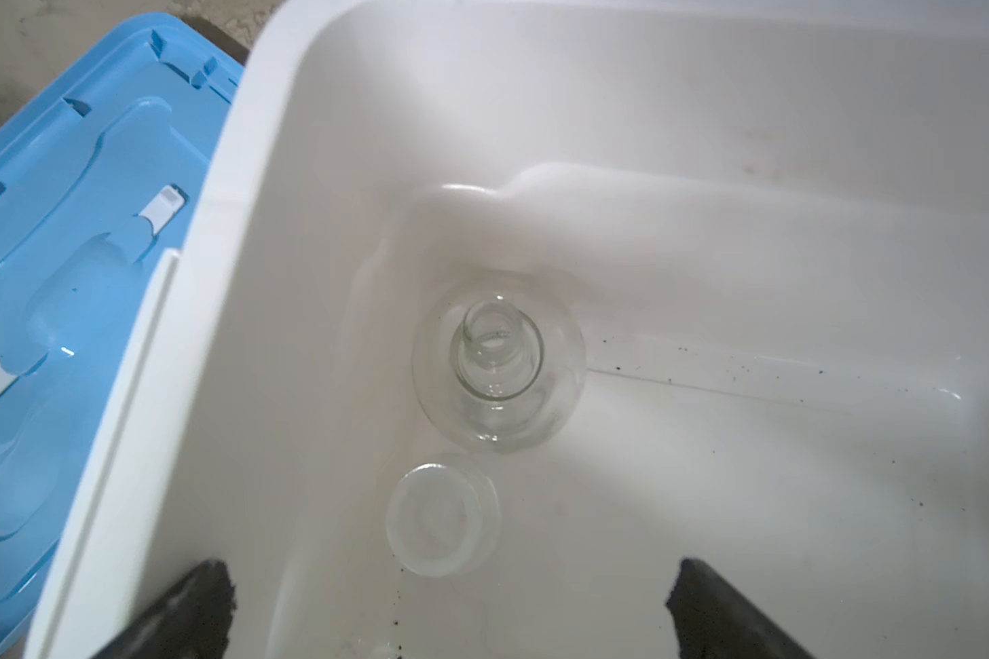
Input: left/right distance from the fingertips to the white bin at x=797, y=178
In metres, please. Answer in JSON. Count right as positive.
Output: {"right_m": 0.103}
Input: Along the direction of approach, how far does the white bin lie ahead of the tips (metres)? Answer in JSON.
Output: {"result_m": 0.077}
